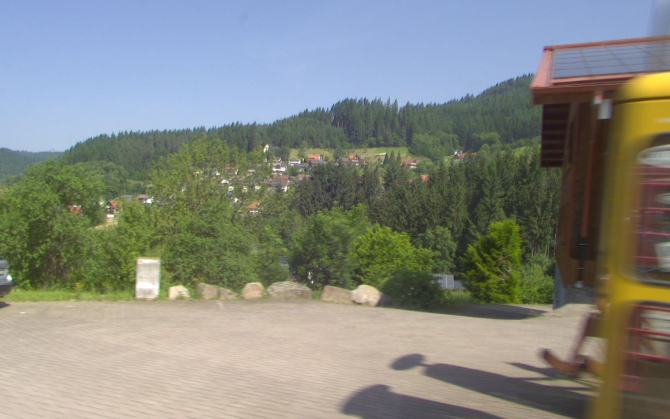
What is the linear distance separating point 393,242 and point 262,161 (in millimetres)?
11830

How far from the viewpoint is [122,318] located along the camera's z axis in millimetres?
9677

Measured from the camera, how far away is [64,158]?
2011cm

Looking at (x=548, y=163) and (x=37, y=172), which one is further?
(x=548, y=163)

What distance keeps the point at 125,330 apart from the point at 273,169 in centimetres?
2939

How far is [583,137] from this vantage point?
15.8m

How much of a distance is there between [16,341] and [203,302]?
576 centimetres

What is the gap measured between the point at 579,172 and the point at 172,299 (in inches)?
500

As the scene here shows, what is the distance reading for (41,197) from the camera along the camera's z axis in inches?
718

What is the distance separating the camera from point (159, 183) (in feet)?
105

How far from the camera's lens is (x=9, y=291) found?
1082cm

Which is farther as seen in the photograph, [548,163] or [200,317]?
[548,163]

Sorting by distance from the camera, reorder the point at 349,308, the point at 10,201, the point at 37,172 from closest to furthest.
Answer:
1. the point at 349,308
2. the point at 37,172
3. the point at 10,201

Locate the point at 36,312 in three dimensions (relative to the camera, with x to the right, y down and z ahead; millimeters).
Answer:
(-6510, 2156, 10018)

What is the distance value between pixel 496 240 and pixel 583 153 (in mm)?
21661

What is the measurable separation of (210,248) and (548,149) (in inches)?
765

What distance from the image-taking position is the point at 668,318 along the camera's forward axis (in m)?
2.76

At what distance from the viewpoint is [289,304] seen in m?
12.9

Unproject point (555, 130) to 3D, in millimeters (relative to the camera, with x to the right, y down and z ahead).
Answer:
(11203, -3869, 26660)

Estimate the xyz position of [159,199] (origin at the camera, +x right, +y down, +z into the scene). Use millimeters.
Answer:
(-12702, -708, 34444)

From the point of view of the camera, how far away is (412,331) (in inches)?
384

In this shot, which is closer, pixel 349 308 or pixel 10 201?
pixel 349 308

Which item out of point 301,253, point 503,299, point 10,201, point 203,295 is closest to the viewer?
point 203,295
